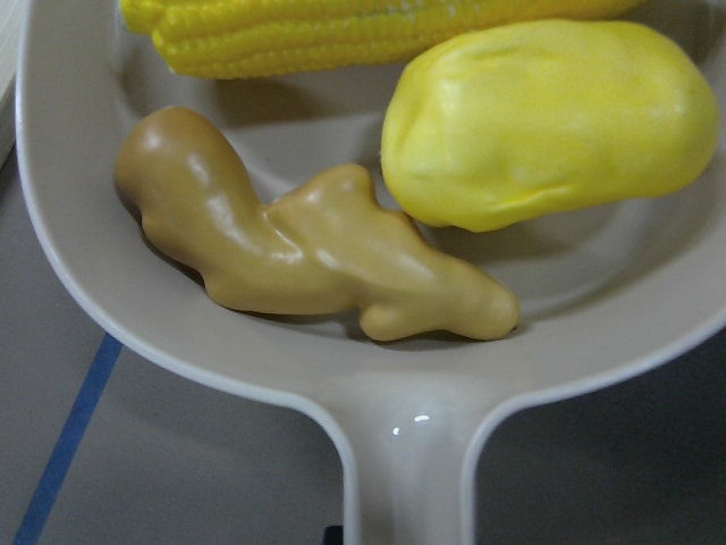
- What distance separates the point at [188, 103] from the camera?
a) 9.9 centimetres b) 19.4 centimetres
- b
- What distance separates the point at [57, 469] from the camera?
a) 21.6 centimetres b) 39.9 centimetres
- a
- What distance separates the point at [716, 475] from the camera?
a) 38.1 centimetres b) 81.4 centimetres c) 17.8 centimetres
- c
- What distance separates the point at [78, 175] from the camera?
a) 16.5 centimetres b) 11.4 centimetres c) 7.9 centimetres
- a
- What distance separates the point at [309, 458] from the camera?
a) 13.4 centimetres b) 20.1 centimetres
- b
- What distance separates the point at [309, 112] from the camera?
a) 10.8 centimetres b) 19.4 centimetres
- b
